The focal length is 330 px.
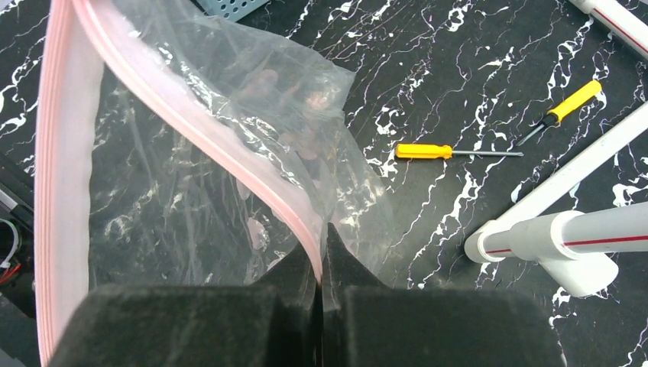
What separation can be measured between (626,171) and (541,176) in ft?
0.354

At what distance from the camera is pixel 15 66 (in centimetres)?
46.8

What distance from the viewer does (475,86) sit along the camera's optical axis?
1.468ft

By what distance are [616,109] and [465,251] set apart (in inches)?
11.48

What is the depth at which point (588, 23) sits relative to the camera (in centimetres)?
47.0

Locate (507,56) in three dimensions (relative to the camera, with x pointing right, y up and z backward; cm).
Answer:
(25.5, 18.1, -45.9)

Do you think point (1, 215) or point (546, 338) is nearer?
point (546, 338)

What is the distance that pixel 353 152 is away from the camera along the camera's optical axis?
0.423m

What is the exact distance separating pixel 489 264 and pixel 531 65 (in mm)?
284

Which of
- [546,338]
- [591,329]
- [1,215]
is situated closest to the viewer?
[546,338]

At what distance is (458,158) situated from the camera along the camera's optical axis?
0.422 m

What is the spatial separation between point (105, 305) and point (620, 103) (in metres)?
0.594

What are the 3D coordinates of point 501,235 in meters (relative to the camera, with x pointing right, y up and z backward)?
(0.165, -0.045, -0.307)

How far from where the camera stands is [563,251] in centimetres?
22.1

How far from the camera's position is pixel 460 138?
429 mm

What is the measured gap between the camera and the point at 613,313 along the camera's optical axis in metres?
0.372

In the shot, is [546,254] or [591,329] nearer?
[546,254]
